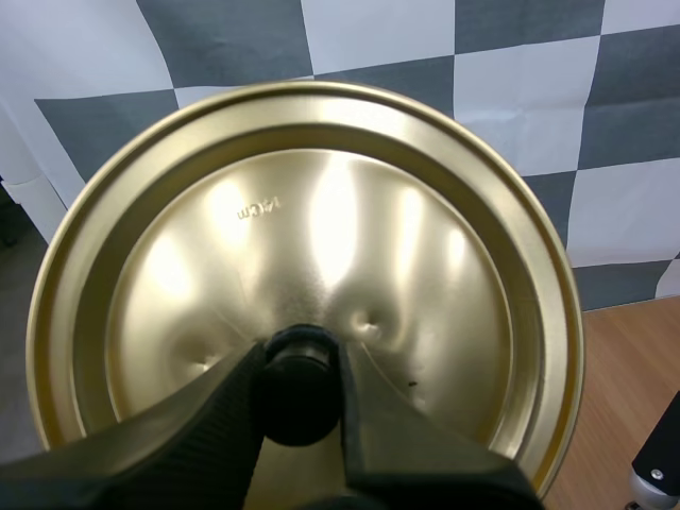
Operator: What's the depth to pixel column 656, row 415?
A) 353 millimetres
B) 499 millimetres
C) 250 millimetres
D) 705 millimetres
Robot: B)
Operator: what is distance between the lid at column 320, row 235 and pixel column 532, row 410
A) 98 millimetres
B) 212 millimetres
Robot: A)
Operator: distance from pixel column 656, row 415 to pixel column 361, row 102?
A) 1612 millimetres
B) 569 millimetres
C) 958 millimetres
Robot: B)
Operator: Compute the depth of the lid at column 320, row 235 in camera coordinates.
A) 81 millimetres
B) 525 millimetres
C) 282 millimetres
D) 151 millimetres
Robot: D)
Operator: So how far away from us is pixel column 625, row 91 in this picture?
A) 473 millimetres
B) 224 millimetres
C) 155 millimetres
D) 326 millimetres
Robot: A)
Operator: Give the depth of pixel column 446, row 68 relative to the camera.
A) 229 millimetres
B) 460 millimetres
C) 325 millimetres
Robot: B)
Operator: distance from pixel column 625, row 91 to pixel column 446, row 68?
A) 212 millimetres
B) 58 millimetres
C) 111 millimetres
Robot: A)
